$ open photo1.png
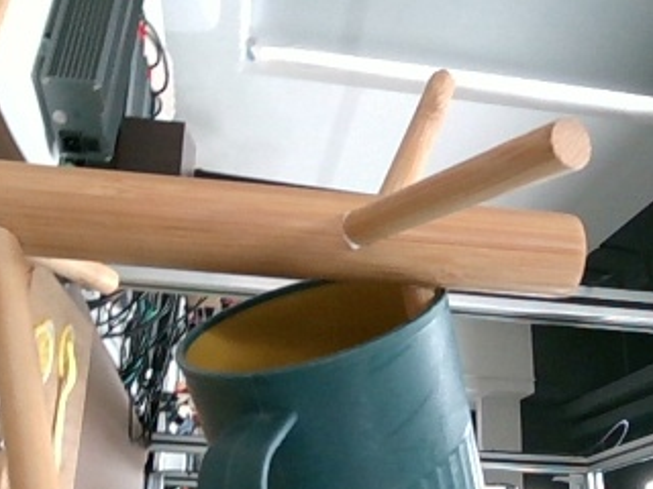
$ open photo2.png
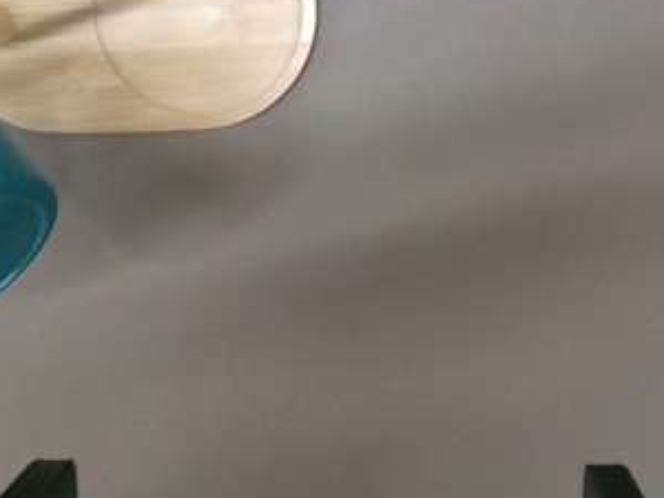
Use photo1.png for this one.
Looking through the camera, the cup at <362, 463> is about 0.207 meters away.
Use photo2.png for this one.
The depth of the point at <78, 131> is 0.507 meters.
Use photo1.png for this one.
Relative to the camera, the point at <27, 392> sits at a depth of 0.180 meters.
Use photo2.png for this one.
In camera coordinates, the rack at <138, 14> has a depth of 0.485 meters.
